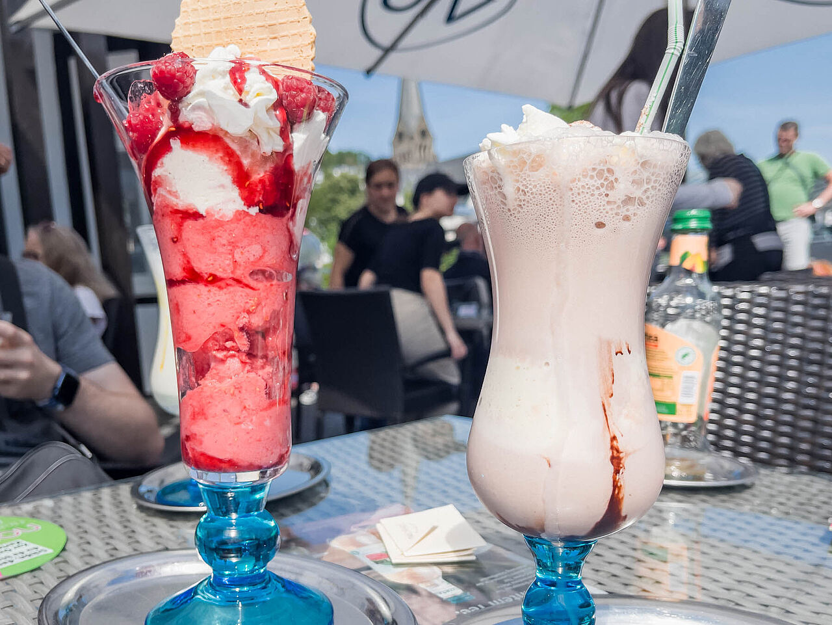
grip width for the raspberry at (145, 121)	16 mm
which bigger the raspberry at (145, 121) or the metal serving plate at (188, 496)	the metal serving plate
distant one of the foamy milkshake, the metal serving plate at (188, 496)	the metal serving plate
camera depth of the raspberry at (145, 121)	412 mm
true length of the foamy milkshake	165 mm
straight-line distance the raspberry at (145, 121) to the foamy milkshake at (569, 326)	203 mm
